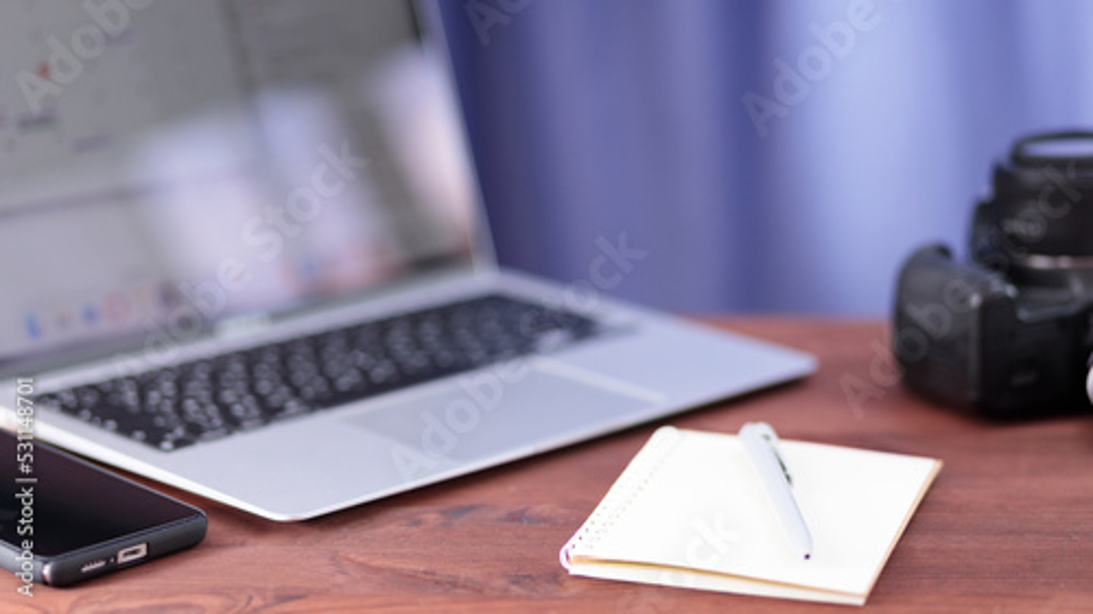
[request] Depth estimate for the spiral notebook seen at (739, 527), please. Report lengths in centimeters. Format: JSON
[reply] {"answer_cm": 73.4}
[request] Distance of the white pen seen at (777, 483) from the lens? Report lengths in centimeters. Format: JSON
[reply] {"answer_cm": 75.6}
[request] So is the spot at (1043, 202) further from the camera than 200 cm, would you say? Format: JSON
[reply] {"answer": false}
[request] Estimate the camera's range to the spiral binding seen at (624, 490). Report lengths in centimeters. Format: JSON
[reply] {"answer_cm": 77.2}
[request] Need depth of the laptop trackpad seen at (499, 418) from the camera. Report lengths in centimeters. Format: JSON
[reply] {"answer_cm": 84.3}
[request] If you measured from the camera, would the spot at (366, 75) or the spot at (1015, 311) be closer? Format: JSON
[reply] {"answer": "spot at (1015, 311)"}
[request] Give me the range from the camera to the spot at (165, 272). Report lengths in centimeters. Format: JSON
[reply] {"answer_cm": 93.2}
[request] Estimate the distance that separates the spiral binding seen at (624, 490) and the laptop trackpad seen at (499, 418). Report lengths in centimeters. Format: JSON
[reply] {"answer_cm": 8.8}
